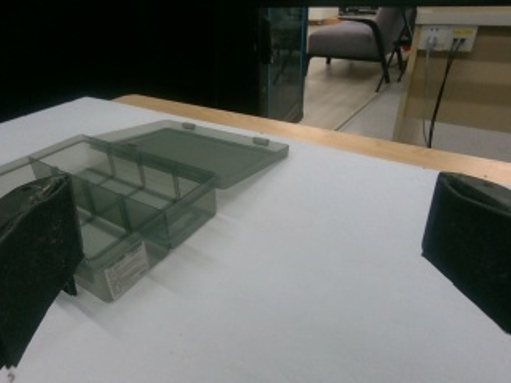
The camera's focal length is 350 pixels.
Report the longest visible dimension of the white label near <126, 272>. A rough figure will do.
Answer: Roughly 32 millimetres
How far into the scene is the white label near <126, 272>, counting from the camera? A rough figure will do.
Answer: Roughly 239 millimetres
